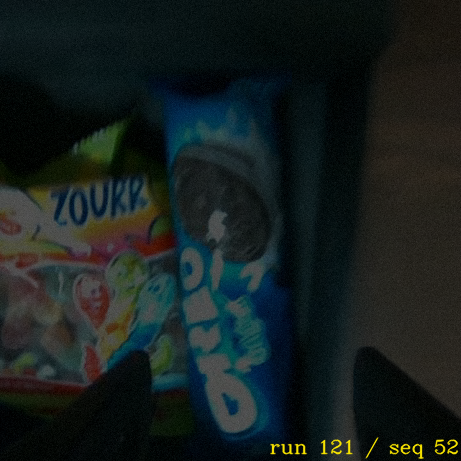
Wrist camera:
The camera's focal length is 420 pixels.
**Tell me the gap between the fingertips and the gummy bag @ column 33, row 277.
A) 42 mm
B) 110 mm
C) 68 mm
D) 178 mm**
B) 110 mm

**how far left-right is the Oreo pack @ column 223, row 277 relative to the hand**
left 9 mm

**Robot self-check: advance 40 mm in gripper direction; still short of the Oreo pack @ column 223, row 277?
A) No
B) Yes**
B) Yes

